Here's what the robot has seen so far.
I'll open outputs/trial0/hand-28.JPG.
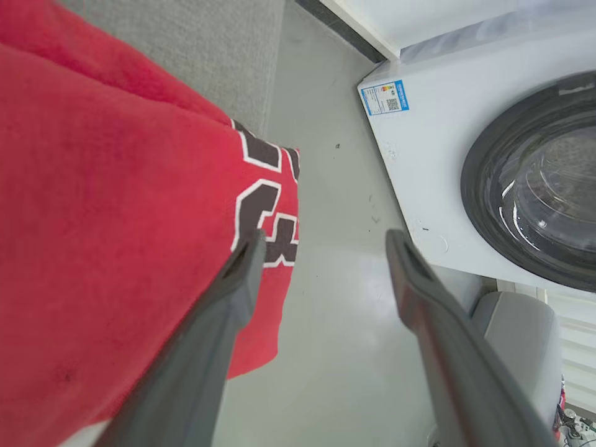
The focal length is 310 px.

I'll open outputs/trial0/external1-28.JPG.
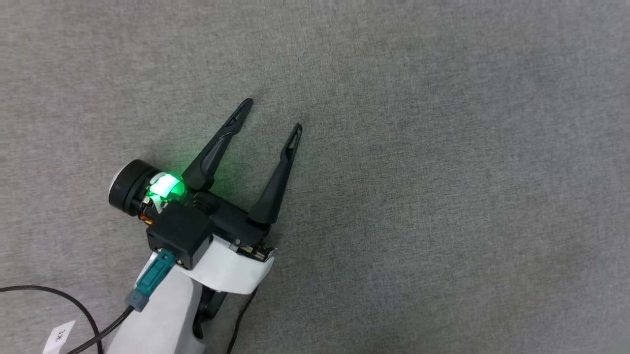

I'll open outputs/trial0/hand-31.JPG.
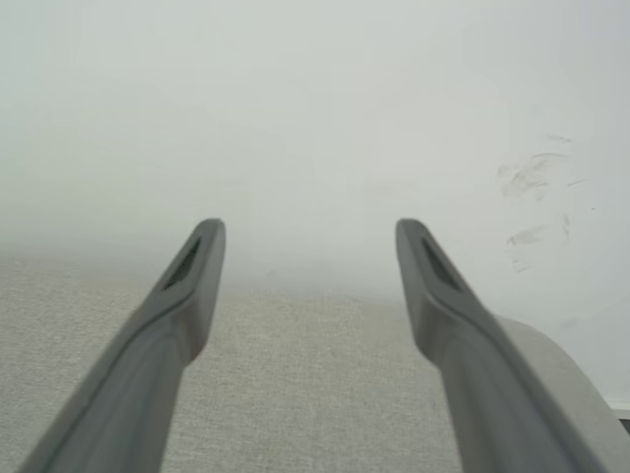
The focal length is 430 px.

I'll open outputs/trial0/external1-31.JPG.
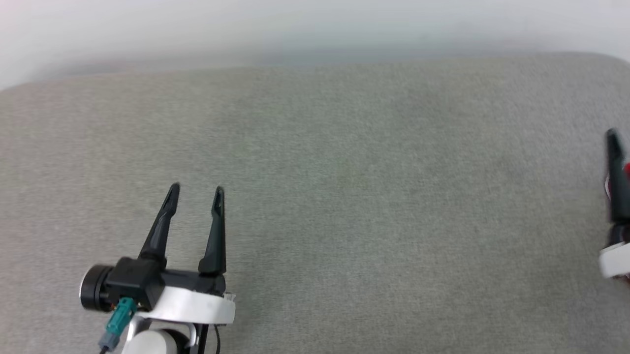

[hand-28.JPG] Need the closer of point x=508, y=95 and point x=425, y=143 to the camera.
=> point x=508, y=95
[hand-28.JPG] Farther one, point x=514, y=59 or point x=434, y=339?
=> point x=514, y=59
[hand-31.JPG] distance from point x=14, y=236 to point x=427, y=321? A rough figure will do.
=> 28 inches
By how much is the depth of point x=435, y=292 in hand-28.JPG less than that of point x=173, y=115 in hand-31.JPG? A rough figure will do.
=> 18 inches
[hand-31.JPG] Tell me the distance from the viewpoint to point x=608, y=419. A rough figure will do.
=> 15 inches
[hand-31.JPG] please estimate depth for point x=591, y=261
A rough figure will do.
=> 24 inches
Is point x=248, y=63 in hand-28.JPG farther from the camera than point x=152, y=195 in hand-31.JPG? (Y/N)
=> N
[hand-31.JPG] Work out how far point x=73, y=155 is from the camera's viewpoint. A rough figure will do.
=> 22 inches
